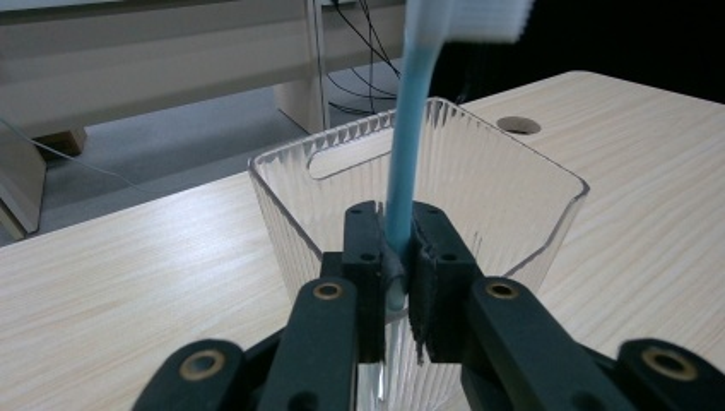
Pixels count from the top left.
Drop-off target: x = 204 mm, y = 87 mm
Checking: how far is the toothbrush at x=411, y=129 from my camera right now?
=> ~8.0cm
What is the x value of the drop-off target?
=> 204 mm
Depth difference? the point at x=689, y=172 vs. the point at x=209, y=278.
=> ~9.6cm
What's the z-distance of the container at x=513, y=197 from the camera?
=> ~17.6cm
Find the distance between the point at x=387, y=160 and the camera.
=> ~19.4cm
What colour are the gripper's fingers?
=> Black
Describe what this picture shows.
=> A black robot gripper holds a light blue toothbrush above a pale wood-grain table, with a clear ribbed plastic container behind it and some cables in the background.
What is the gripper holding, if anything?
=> It is holding a light blue toothbrush by its handle.
